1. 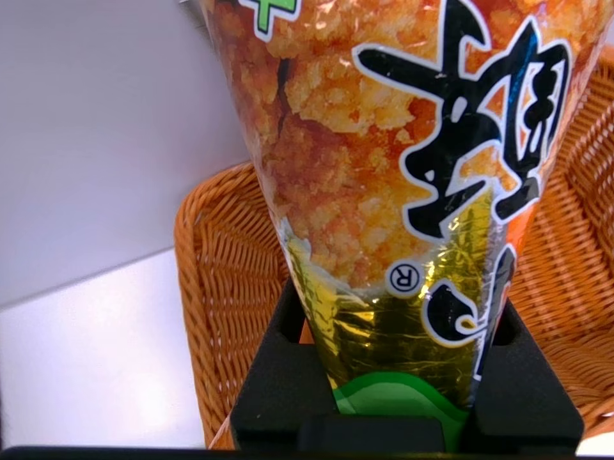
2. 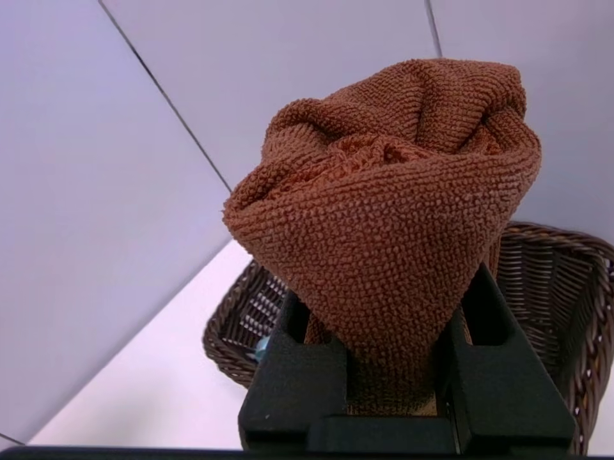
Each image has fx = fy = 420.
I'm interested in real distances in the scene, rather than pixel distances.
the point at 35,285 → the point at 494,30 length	52.6 centimetres
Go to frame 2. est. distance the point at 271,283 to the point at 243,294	3.3 centimetres
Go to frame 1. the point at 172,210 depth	31.8 centimetres
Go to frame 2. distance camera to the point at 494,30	21.6 centimetres
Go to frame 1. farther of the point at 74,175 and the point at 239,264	the point at 239,264
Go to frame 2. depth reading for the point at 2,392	50.0 centimetres
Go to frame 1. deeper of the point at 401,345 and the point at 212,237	the point at 212,237
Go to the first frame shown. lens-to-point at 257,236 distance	31.4 centimetres
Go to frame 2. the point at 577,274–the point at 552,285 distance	2.8 centimetres
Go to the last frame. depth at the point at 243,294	39.2 centimetres
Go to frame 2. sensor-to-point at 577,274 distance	27.9 centimetres
